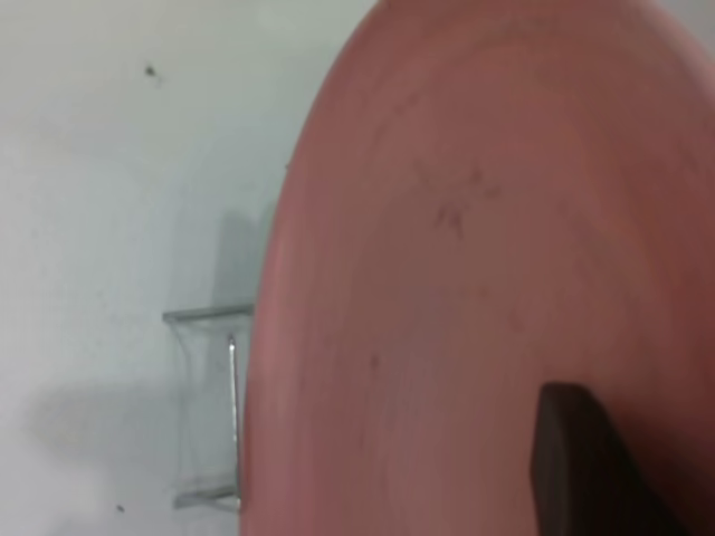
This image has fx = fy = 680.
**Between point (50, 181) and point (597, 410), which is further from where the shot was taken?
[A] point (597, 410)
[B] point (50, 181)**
B

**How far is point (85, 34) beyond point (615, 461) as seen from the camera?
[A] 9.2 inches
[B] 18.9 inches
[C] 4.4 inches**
A

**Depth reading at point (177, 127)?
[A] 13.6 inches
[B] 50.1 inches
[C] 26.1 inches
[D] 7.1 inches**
A

